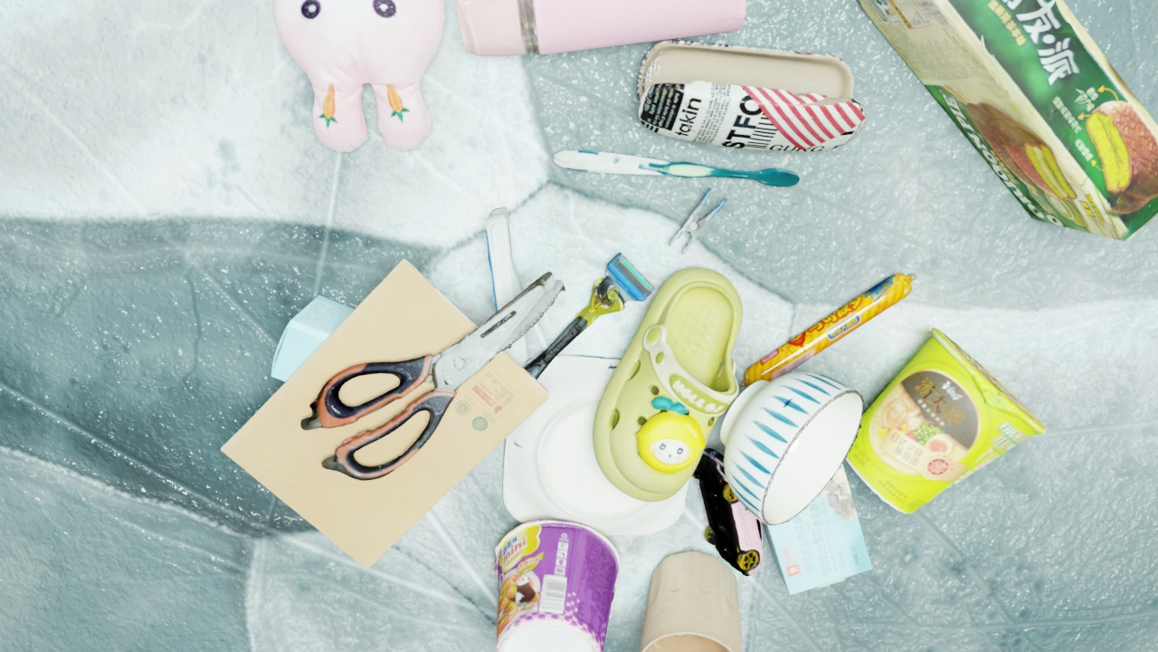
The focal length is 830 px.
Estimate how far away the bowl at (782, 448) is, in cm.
61.3
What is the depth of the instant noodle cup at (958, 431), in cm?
66.4
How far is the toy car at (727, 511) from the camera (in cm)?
70.1
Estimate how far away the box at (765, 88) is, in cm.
61.2
